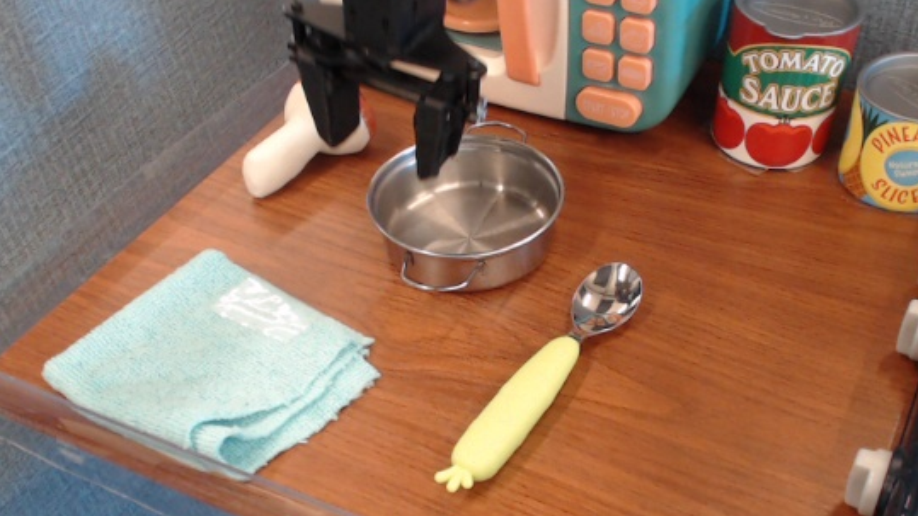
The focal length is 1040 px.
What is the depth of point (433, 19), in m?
0.481
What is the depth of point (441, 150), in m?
0.488
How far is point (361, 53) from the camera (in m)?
0.468
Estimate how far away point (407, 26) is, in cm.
46.1
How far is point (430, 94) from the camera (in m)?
0.477
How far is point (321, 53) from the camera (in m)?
0.487
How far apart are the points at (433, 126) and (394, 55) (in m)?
0.036
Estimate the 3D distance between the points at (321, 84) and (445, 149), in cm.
6.7
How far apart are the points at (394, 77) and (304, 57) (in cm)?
4.4
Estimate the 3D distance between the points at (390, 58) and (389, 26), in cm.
1.6
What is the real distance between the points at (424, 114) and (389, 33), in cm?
3.9
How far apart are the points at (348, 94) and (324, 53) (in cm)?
3.0
